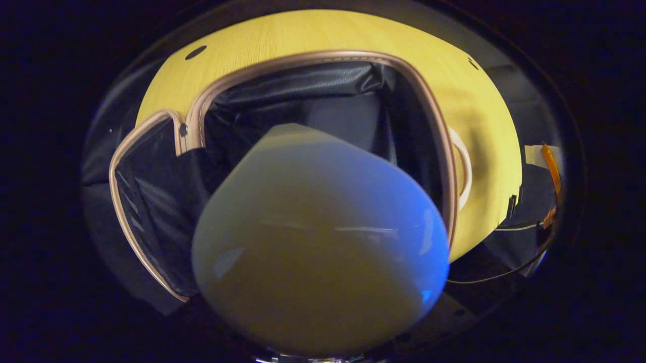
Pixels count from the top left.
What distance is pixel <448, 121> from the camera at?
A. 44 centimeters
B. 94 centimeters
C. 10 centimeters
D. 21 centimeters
D.
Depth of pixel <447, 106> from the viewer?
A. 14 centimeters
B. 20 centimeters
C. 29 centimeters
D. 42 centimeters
B.
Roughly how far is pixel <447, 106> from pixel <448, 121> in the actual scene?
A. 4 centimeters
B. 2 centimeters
A.
